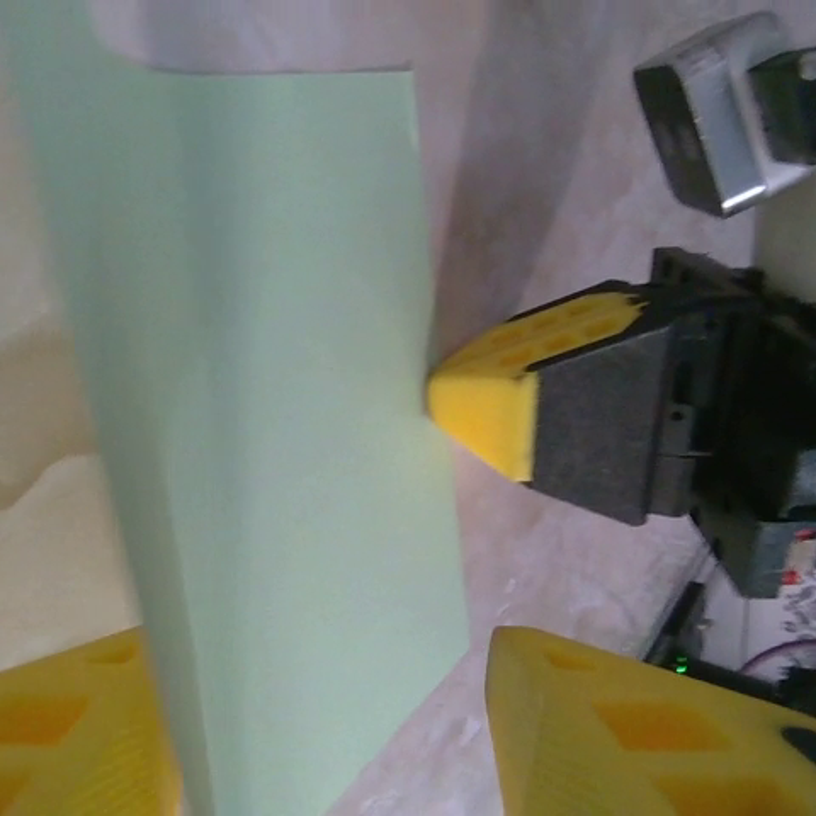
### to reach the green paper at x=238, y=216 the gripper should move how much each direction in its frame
Left: 2.2 centimeters, then up: 4.7 centimeters, then forward: 8.0 centimeters

